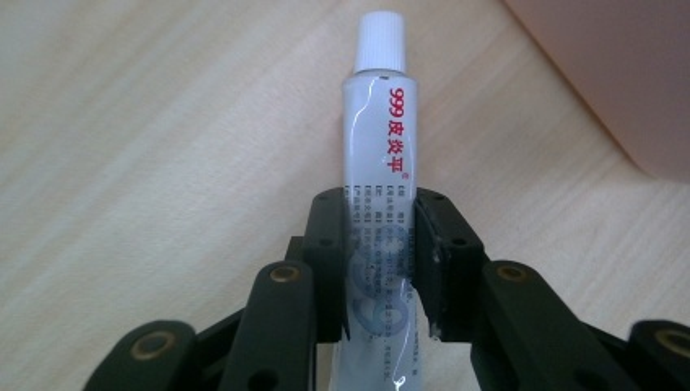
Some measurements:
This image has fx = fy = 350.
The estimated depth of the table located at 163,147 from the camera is 11.4 cm.
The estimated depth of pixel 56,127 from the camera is 11.1 cm.
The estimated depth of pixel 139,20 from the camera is 11.3 cm.
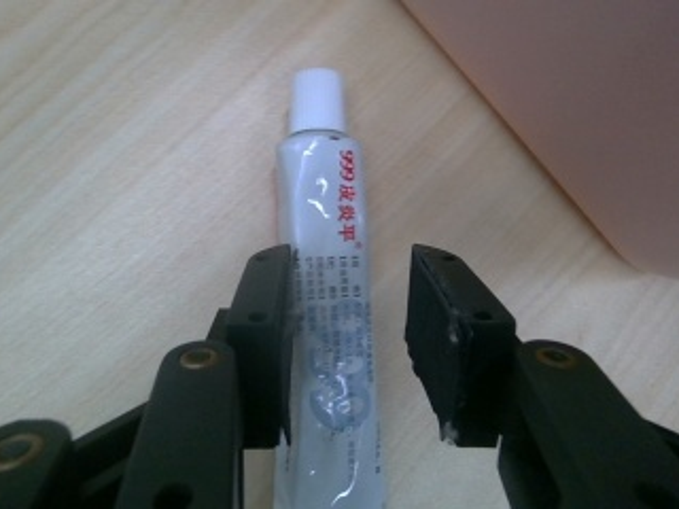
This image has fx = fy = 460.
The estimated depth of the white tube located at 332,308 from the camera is 11.1 cm.
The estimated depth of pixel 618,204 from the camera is 13.0 cm.
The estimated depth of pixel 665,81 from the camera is 9.6 cm.
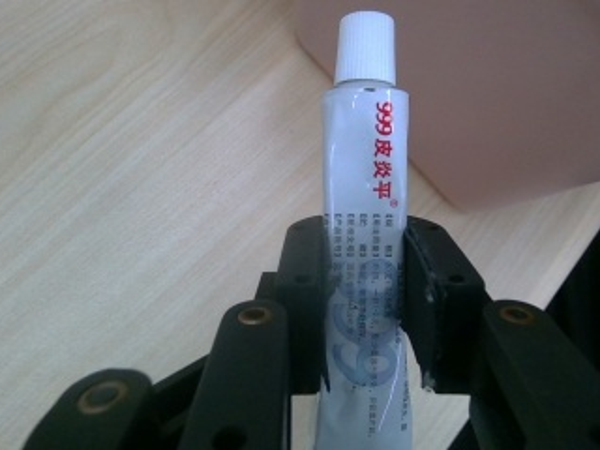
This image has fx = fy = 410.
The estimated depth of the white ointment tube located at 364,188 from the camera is 9.6 cm.
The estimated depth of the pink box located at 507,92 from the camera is 12.9 cm.
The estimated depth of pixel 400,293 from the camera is 9.6 cm.
